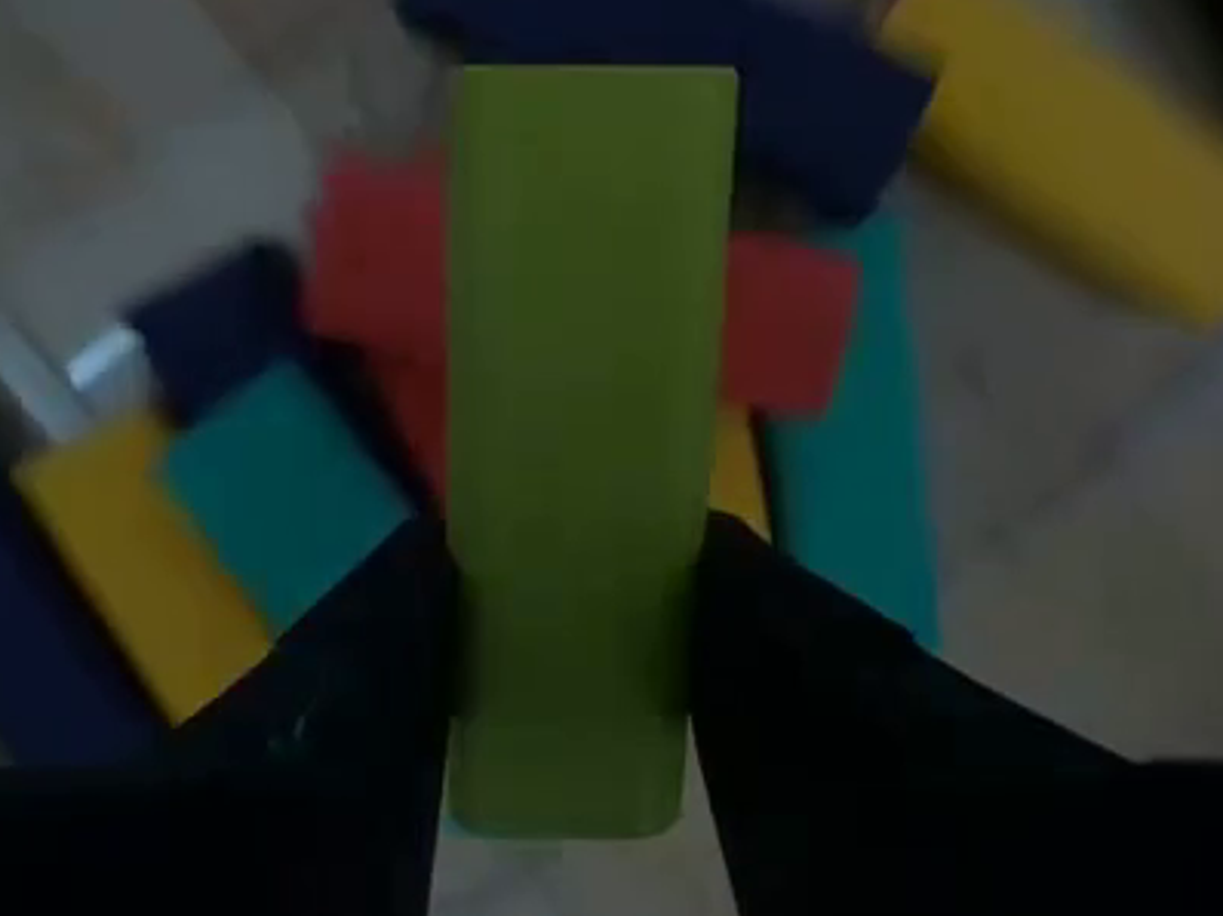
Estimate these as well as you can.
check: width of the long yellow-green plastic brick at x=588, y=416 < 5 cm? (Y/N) Y
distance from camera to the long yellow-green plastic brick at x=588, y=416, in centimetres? 8.8 cm
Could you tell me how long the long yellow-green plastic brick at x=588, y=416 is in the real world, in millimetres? 72 mm
